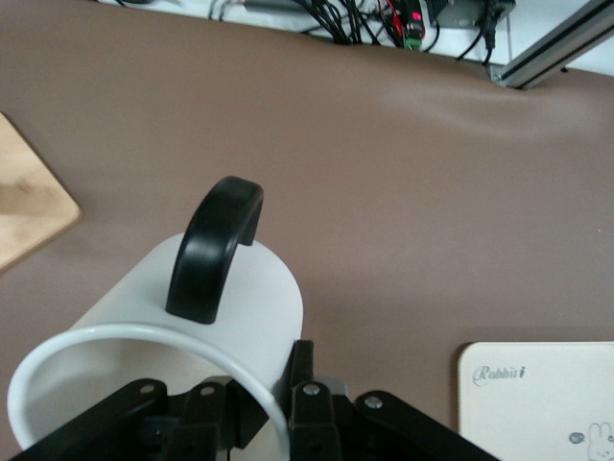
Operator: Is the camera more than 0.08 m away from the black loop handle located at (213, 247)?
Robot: Yes
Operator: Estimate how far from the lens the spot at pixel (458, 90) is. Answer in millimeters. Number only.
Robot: 581
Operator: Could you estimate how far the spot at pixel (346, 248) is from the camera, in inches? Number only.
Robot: 20.0
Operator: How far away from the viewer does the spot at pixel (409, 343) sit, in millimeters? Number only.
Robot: 511
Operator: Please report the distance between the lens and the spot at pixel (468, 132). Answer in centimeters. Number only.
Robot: 57.6
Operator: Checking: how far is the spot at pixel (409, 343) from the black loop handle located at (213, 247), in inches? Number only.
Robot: 18.0
